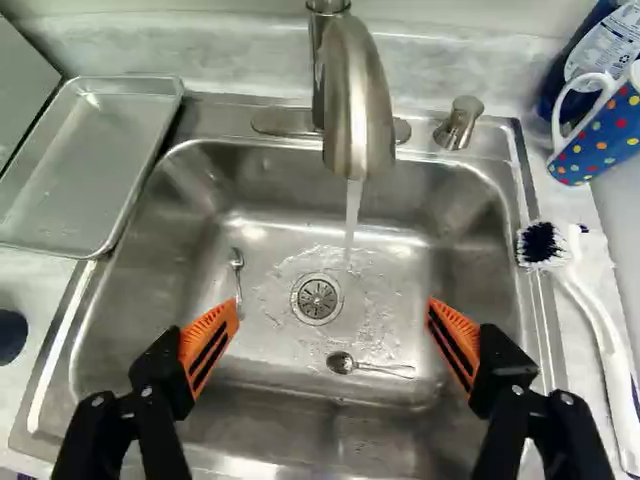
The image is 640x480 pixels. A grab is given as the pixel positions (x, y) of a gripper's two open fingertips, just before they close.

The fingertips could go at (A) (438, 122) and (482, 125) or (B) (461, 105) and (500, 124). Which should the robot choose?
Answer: A

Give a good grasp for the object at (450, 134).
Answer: [[439, 114], [480, 132]]

